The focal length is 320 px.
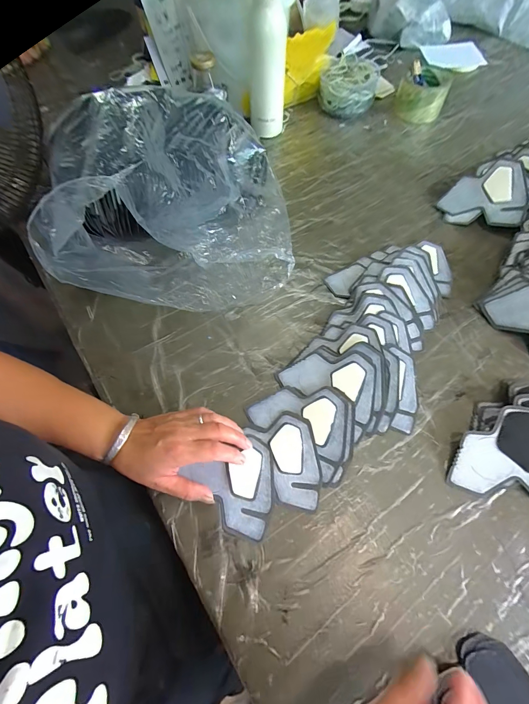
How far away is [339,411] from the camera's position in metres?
0.380

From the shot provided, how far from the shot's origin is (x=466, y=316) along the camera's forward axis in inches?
18.27

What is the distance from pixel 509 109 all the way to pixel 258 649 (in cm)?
104.1

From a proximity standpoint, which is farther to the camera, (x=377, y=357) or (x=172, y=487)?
(x=377, y=357)

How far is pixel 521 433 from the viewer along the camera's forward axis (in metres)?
0.354

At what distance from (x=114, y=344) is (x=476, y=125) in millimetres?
840

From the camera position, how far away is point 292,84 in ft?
2.265

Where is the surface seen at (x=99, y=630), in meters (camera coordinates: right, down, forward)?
(-0.114, 0.193, 0.218)

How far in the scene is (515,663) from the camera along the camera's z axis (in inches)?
11.35

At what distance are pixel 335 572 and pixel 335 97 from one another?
2.848 ft

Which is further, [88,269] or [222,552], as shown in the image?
[88,269]

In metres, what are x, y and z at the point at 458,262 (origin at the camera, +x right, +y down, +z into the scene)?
(0.312, -0.145, 0.509)

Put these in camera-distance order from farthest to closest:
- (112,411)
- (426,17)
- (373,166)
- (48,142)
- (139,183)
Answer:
(426,17)
(373,166)
(48,142)
(112,411)
(139,183)

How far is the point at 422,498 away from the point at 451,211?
0.481 metres

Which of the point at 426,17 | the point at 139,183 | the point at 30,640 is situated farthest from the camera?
the point at 426,17

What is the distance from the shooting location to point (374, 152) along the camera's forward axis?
656mm

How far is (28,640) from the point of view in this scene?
177mm

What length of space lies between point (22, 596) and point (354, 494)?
0.299 meters

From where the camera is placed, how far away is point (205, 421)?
35.7 cm

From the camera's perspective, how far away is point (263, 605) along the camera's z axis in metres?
0.313

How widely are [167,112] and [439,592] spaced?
0.647 metres

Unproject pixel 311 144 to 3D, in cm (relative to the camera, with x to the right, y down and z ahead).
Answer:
(10.0, -43.9, 66.8)

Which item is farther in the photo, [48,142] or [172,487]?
[48,142]
